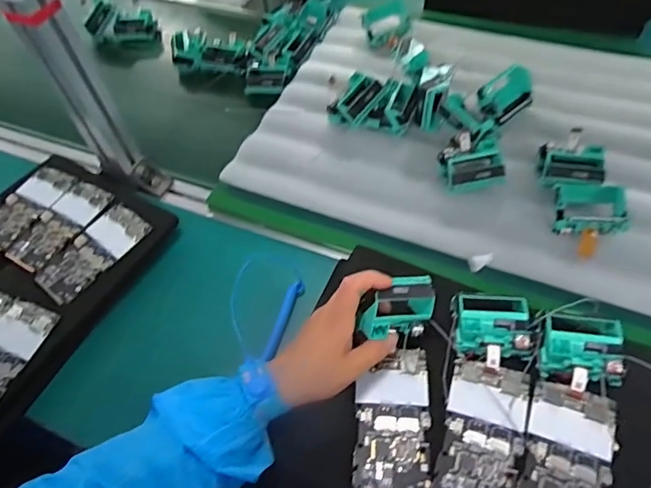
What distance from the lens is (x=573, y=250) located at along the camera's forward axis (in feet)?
1.792

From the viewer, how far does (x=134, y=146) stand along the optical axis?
25.34 inches

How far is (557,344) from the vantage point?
1.475 feet

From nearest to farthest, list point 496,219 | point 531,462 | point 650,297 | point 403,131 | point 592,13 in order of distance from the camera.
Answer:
1. point 531,462
2. point 650,297
3. point 496,219
4. point 403,131
5. point 592,13

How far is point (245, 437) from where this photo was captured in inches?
16.10

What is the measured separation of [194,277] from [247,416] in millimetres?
248

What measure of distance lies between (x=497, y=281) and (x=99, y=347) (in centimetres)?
45.7

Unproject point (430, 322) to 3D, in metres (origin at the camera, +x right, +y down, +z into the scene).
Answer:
(0.101, 0.076, 0.477)

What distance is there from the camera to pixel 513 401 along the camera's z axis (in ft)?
1.486

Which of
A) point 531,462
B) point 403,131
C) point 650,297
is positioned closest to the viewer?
point 531,462

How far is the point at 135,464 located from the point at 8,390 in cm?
20.5

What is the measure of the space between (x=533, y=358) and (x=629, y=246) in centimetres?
16.8

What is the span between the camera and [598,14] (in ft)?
2.498

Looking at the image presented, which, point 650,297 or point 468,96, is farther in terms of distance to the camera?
point 468,96

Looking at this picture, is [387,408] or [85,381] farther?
[85,381]

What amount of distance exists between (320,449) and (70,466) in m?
0.207

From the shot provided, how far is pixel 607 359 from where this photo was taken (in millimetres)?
445

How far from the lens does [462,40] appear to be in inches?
29.34

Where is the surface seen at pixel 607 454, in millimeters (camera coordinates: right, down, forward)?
(240, 180, 426)

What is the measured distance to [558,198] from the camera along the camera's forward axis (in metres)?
0.561

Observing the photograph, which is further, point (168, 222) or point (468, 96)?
point (468, 96)

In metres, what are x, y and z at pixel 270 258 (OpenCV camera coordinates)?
(-0.072, 0.018, 0.639)

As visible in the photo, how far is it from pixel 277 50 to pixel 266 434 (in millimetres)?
596
